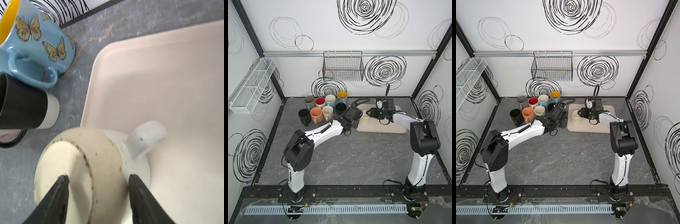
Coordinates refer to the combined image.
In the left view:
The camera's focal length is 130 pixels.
Centering the claw on the handle seen at (145, 138) means moving it 3.9 cm right and 2.1 cm up.
The approach-axis offset between the TCP and the handle seen at (145, 138) is 1.9 cm.
